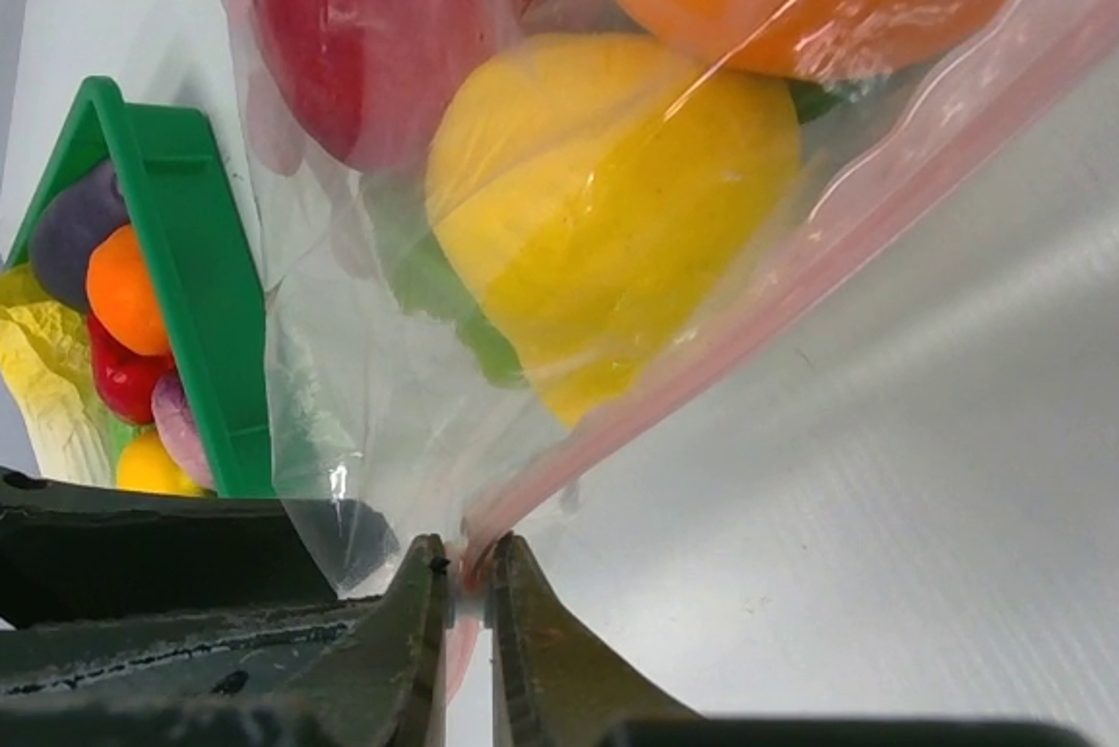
Judging from the image, the orange at column 121, row 297 is about six centimetres long.
From the camera's viewpoint, the farther of the orange at column 121, row 297 and the yellow fruit at column 613, row 163 is the orange.
In this image, the depth of the red apple at column 127, row 375 is roughly forty-nine centimetres.
A straight line from the orange at column 121, row 297 to the red apple at column 127, row 375 would be six centimetres long.
